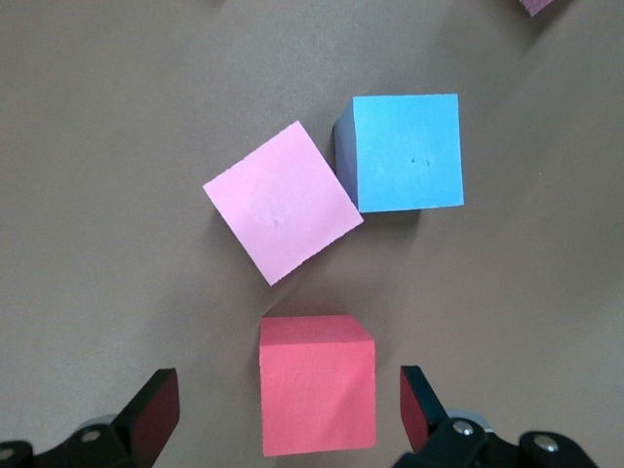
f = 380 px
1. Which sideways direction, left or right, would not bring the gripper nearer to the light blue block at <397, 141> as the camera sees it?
left
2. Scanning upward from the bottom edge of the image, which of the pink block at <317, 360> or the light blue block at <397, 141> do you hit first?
the pink block
